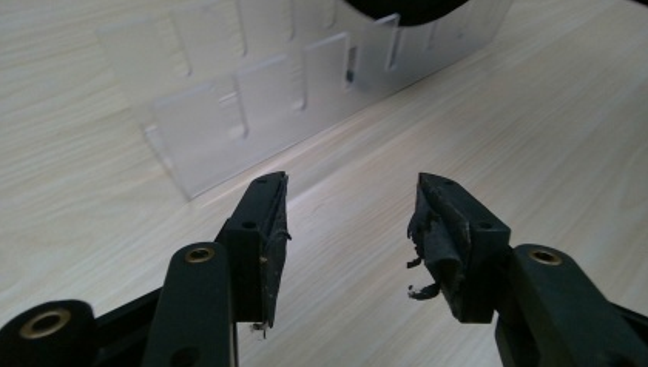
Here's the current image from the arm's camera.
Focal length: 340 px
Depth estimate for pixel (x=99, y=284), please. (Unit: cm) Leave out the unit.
15.5
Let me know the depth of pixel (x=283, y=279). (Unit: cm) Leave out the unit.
16.3
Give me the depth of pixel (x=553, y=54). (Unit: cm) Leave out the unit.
31.5
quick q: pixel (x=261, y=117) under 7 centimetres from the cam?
nope
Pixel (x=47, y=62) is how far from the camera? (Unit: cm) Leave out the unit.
24.6
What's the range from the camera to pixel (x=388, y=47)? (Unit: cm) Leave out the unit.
20.7
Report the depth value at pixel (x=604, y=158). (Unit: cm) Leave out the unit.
23.4
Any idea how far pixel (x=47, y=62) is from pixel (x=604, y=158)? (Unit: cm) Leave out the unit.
40.9
